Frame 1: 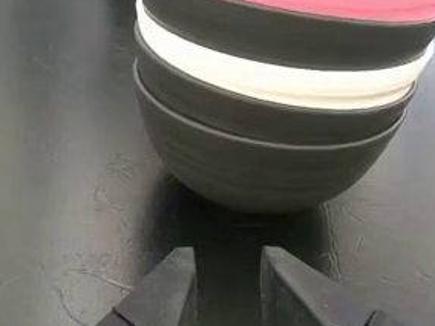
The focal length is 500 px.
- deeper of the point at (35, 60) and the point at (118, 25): point at (118, 25)
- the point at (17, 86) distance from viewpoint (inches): 15
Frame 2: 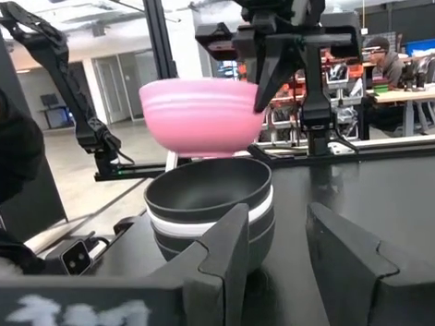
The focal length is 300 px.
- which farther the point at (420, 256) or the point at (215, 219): point at (420, 256)
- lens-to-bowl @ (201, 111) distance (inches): 12
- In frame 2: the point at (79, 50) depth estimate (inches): 208
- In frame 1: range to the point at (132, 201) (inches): 12
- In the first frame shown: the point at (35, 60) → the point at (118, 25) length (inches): 5
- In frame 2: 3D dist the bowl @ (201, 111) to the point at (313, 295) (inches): 9
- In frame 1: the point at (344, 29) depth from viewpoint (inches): 8
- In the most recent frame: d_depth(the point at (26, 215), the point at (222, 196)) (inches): 76
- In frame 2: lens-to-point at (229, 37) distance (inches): 14
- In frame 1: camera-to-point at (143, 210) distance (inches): 11
